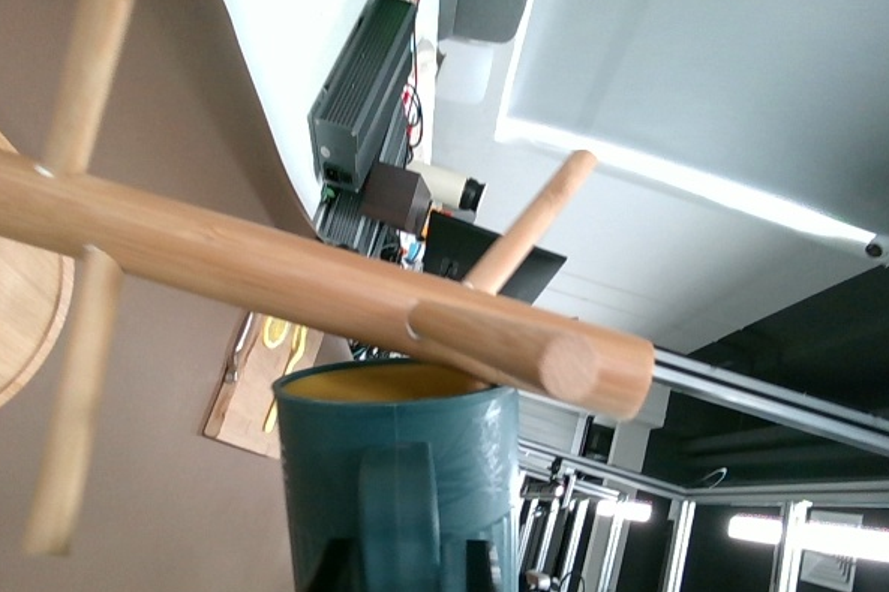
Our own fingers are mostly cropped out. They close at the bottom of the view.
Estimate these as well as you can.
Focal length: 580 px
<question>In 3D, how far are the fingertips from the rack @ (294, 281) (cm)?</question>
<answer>8.7 cm</answer>
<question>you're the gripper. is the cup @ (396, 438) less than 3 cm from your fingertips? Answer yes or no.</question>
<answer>No</answer>
